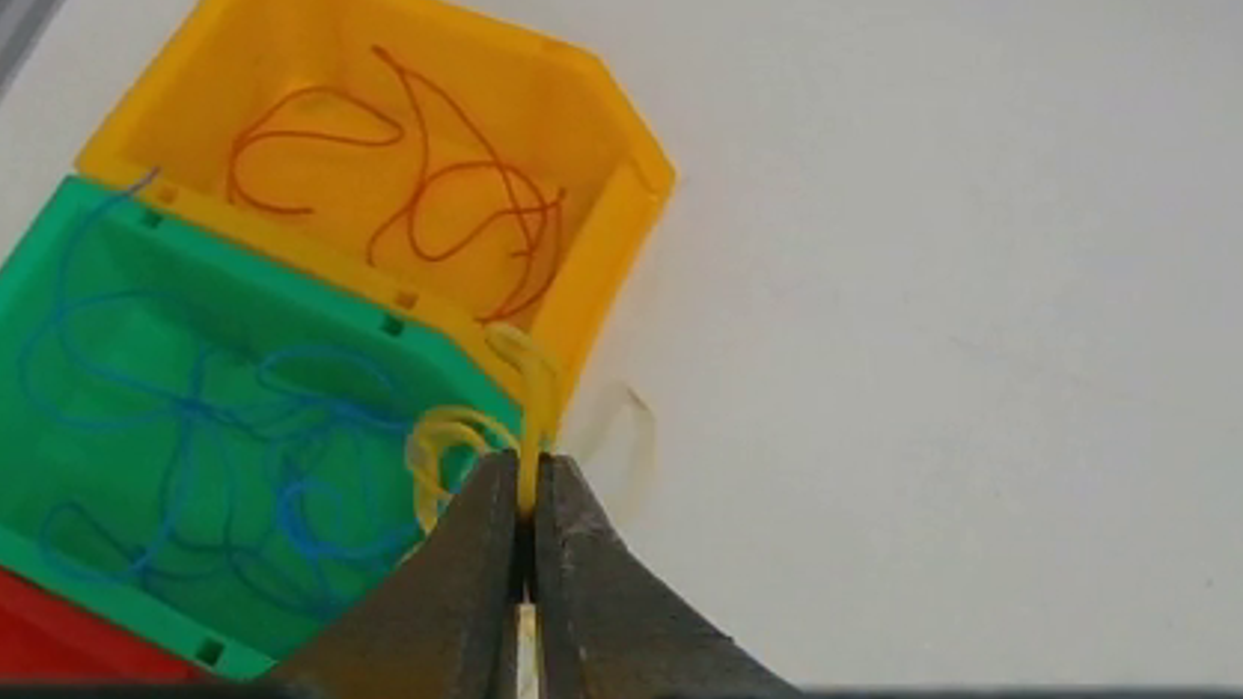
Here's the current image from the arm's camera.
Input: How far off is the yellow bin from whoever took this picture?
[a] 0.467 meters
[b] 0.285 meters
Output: a
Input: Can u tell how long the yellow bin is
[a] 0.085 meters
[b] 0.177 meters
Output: b
